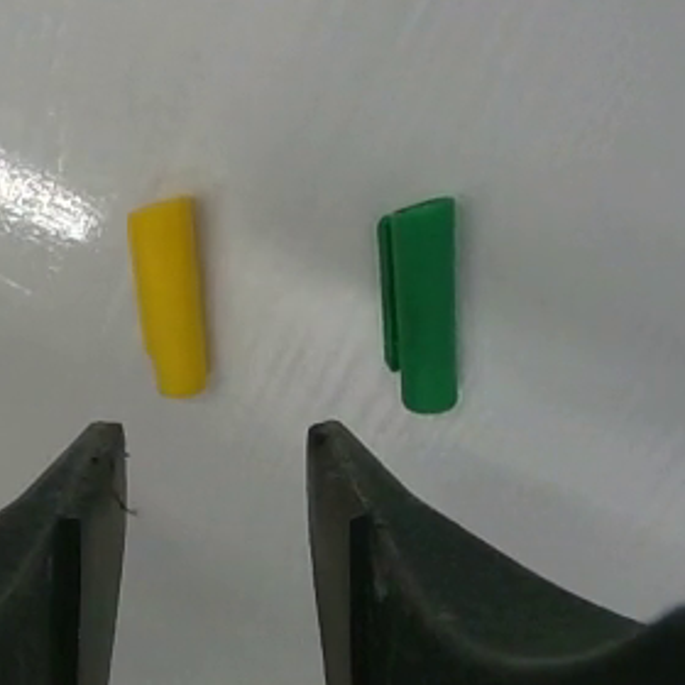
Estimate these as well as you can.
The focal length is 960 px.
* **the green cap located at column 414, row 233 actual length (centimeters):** 4
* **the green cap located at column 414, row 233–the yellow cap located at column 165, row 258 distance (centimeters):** 5
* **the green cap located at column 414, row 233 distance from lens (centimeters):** 17
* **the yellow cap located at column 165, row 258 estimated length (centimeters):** 4
